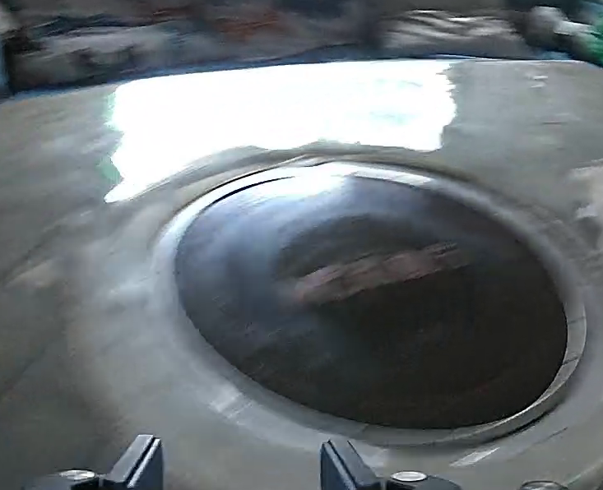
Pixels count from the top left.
Question: Checking: how far is the spot at x=559, y=50 from my camera right now (feet)? Leave out the unit.
Answer: 7.2

Question: how about the spot at x=121, y=64, is it farther than 3 feet from the camera
Yes or no?
Answer: Yes

Question: How far is the spot at x=530, y=140 from the spot at x=280, y=201 (feet)? Leave out the unit.
Answer: 0.9

Question: Work out how far the spot at x=343, y=6 is from the camera's viewpoint. Measure in feet. Leave out the unit.
Answer: 6.3

